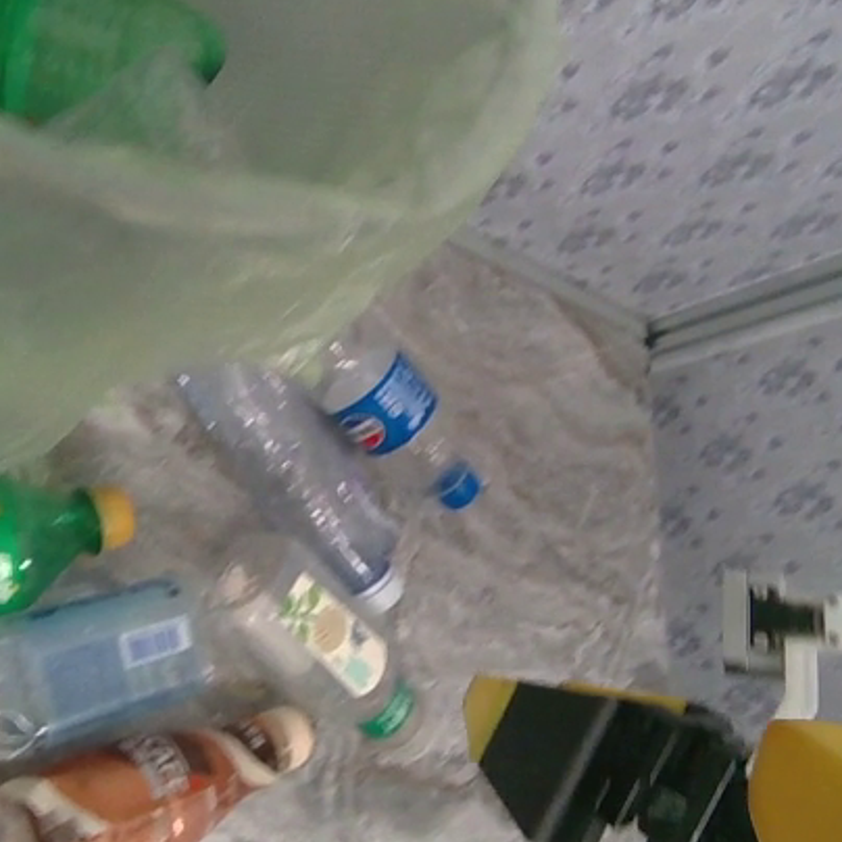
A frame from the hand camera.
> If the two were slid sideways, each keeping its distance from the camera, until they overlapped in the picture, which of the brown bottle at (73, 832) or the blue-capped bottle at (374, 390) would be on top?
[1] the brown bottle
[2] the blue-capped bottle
1
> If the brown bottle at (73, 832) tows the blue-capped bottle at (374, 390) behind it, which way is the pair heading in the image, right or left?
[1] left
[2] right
1
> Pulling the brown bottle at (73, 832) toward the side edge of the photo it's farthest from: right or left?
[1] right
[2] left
1
